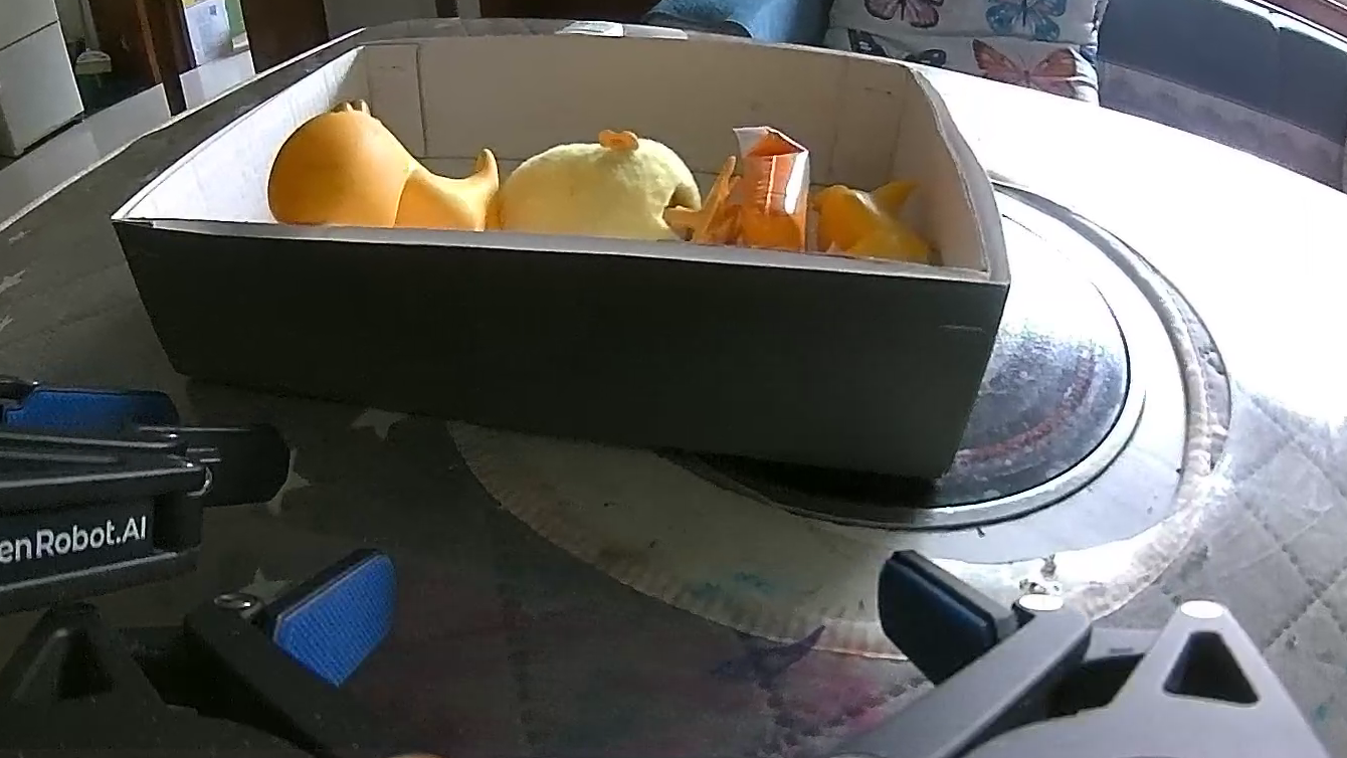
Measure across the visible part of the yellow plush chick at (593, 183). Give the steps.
True size ≈ 7.1 cm
Edge pixels: (505, 178), (699, 189)
Size in pixels = √((699 - 505)² + (189 - 178)²) = 194 px
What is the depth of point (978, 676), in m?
0.071
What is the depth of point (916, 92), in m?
0.292
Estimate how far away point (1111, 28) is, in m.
1.362
